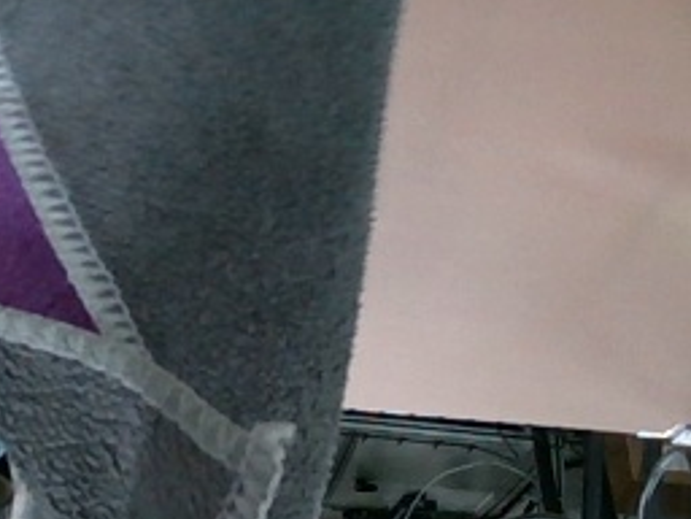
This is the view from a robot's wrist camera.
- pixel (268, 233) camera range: 0.162 m
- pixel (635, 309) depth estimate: 1.083 m
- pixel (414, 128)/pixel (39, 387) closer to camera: pixel (39, 387)
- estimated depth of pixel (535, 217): 0.942 m
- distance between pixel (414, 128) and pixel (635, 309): 0.375 m
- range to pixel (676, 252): 0.985 m
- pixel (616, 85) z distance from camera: 0.784 m
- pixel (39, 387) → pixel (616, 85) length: 0.691 m
